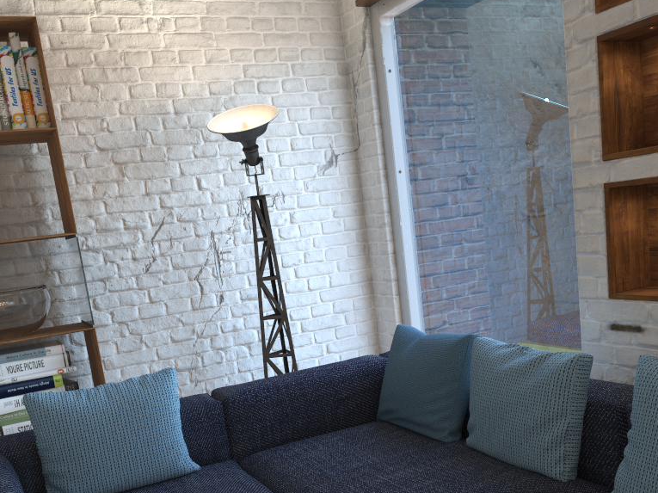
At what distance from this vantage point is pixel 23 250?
3.51 m

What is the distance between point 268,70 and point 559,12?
1.61 meters

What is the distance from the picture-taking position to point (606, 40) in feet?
7.96

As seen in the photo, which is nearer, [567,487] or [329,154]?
[567,487]

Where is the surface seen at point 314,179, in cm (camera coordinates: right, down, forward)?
(-8, -35, 416)

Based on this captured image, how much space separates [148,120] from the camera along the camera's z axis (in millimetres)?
3785

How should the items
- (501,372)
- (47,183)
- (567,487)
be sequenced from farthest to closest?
(47,183)
(501,372)
(567,487)

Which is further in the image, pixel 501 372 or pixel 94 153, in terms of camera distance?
pixel 94 153

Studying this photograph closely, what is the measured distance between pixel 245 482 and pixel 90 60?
2.18 m

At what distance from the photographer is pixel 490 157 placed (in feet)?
11.1

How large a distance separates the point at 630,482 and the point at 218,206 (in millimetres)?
2611

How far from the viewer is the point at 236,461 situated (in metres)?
2.88

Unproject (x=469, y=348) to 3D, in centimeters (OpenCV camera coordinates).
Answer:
(51, 37, 268)

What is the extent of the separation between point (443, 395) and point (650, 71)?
125 centimetres

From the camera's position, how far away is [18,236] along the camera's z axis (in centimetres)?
351

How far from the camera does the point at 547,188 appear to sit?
10.1 ft

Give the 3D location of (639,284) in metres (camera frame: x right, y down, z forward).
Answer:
(1.04, 0.13, 2.50)

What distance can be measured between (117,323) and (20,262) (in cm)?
51

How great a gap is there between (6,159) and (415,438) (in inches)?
87.2

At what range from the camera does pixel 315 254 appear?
13.6 feet

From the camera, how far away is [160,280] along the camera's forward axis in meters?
3.78

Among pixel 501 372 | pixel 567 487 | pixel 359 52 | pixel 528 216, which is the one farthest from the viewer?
pixel 359 52

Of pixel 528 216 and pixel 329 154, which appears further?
pixel 329 154
